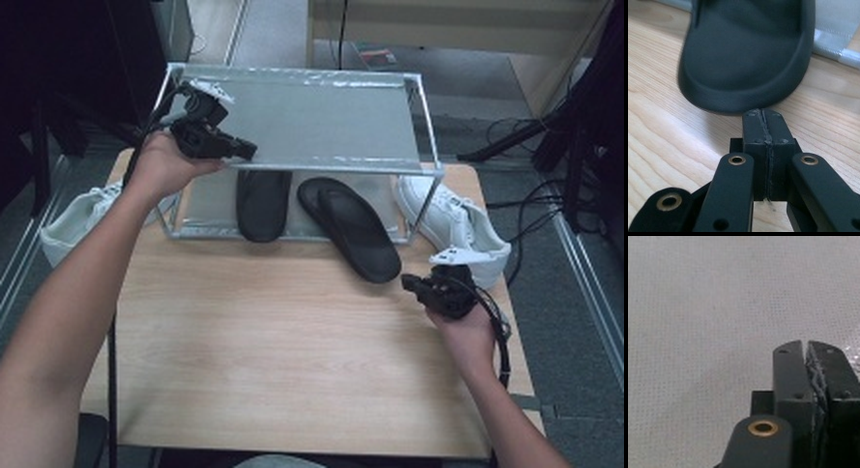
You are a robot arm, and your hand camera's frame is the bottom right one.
the depth at the surface at (643, 422)? -> 12.8cm
Looking at this photo, is the surface at (640, 402) or the surface at (689, 279) farther from where the picture was taken? -> the surface at (689, 279)
Compared to the surface at (786, 453), how much farther from the lens is the surface at (732, 287)? -> 9.8cm
So how far away from us is the surface at (740, 358) in this picture? -> 14.2cm
Does the gap between the lens and the surface at (656, 238) exceed 33cm? -> no
What is the Euclidean distance between the surface at (732, 287) and the surface at (656, 238)? -> 4.6cm
Please give distance of the surface at (689, 279) from the surface at (740, 358). -> 4.9cm
